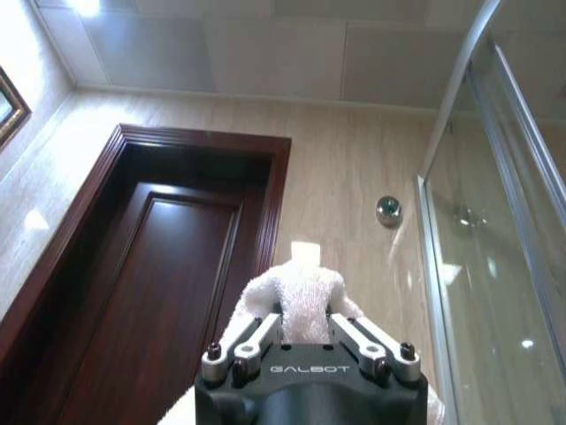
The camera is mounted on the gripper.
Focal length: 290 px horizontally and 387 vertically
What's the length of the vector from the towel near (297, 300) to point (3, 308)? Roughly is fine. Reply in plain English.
Measured point to point, the towel near (297, 300) and point (3, 308) are 122 centimetres apart.
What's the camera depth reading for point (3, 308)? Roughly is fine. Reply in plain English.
The range from the camera to point (3, 308) is 95 centimetres.
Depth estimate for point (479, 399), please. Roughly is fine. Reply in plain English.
From the lens, point (479, 399) is about 70 centimetres away.
